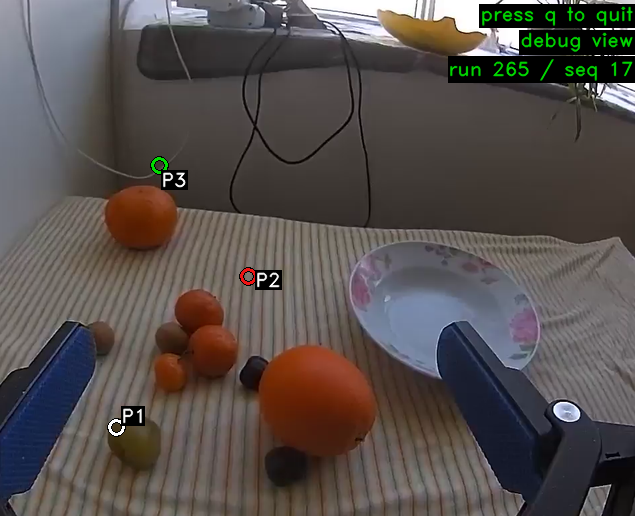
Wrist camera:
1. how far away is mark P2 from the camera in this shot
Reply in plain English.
37.4 cm from the camera.
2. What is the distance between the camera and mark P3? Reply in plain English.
Around 60.3 cm.
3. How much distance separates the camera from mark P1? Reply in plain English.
Its depth is about 20.5 cm.
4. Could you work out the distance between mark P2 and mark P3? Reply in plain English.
Somewhere around 33.6 cm.
